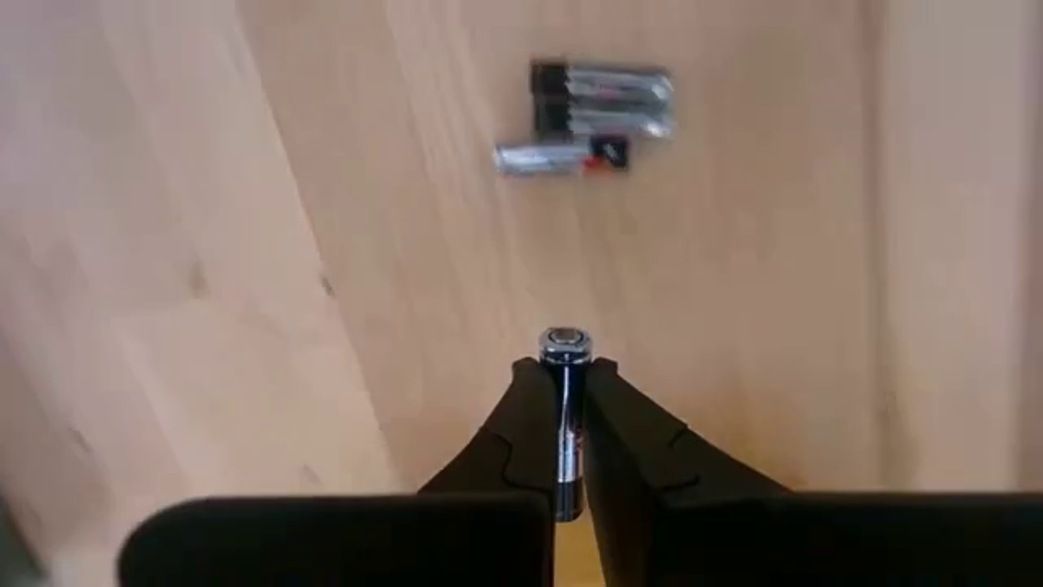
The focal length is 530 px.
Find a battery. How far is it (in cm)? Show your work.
Location: (584, 154)
Opposite edges: (494, 159), (627, 152)
Size in the image = sqrt((627 - 494)^2 + (159 - 152)^2) = 133 px
True size ≈ 4.3 cm
Distance from the camera = focal length * true size / size in the image = 530 * 4.3 / 133 = 17.1 cm
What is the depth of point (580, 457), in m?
0.10
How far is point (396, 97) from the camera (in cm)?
17.3
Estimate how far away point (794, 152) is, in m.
0.17
